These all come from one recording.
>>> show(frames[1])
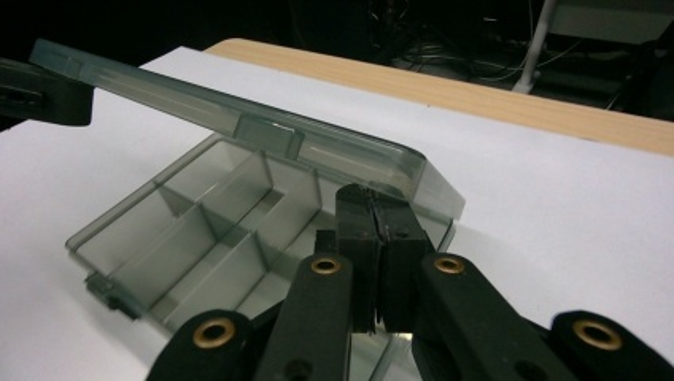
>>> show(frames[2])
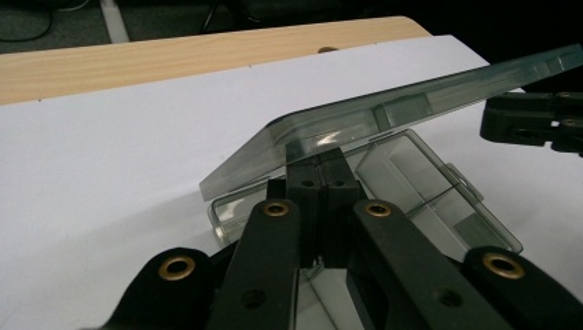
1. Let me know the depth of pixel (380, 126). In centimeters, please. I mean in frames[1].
33.4 centimeters
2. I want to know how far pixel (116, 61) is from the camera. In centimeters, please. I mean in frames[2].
32.5 centimeters
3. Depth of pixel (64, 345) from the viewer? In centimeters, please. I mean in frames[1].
20.4 centimeters
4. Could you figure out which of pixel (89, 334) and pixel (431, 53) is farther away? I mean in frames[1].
pixel (431, 53)
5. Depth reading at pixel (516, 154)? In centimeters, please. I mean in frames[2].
36.1 centimeters
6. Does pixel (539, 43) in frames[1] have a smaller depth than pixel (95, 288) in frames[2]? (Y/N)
N
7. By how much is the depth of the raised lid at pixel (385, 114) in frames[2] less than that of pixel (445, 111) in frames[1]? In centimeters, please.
25.0 centimeters
